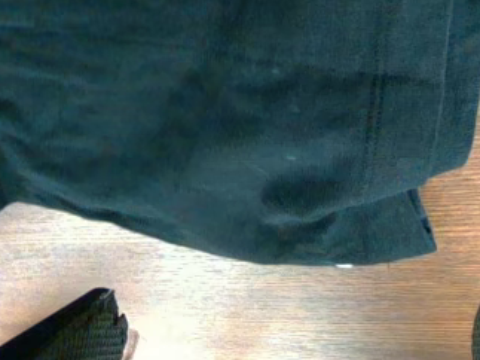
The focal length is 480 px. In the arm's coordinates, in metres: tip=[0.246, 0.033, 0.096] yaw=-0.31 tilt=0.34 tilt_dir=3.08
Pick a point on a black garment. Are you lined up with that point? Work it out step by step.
Black garment: pixel (161, 52)
Where the gripper would land: (390, 103)
Gap right in the picture: about -0.100 m
Gap up in the picture: about 0.007 m
Picture right, in the arm's axes = (cos(yaw), sin(yaw)) = (cos(-0.31), sin(-0.31)) = (0.952, -0.305)
Picture up, in the arm's axes = (-sin(yaw), cos(yaw)) = (0.305, 0.952)
Move = gap right * picture right + gap up * picture up = -0.100 * (0.952, -0.305) + 0.007 * (0.305, 0.952) = (-0.093, 0.037) m
New position = tip + move = (0.246, 0.033) + (-0.093, 0.037) = (0.153, 0.070) m
Length of the move = sqrt((-0.093)^2 + 0.037^2) = 0.100 m
Lined up (within 0.02 m)? 0.100 >= 0.02, so no
